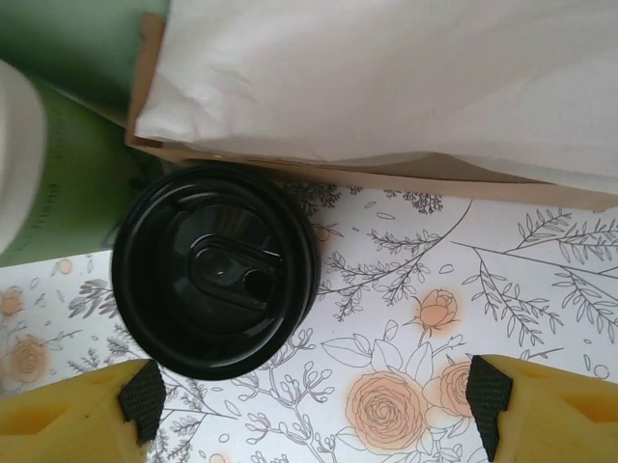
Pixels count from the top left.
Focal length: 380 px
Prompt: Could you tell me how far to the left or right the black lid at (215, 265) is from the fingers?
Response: Left 48 mm.

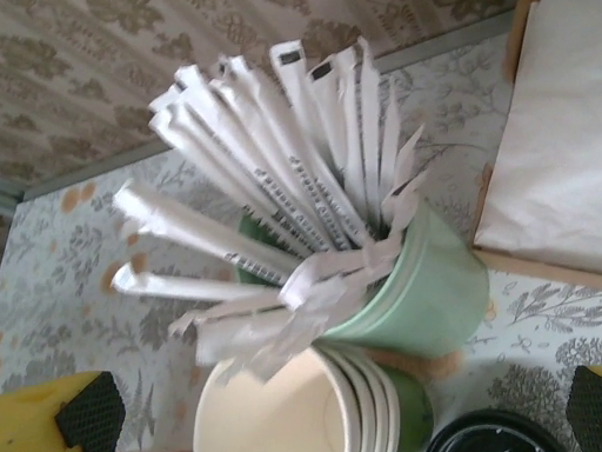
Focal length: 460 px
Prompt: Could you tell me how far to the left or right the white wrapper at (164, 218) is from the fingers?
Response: Left 79 mm.

